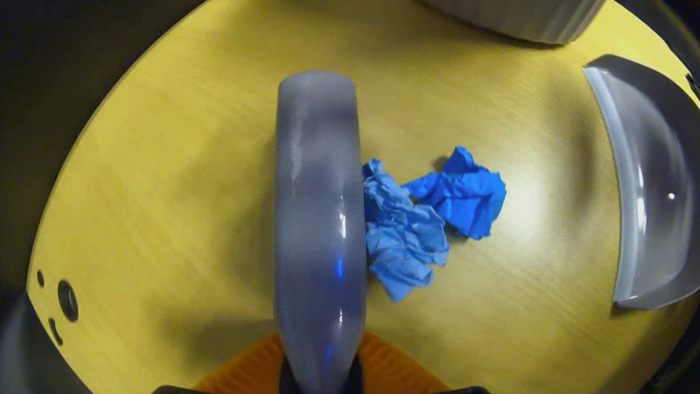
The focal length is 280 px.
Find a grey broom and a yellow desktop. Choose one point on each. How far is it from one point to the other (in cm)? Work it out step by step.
Grey broom: pixel (319, 217), depth ≈ 11.0 cm
Yellow desktop: pixel (176, 183), depth ≈ 18.4 cm
Difference in the image plane ≈ 10.9 cm
Depth difference = 18.4 - 11.0 = 7.4 cm
Straight-line distance = √(difference in the image plane² + depth difference²) = √(10.9² + 7.4²) = 13.2 cm
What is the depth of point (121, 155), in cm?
20.1
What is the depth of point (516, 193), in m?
0.144
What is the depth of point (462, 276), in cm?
14.3
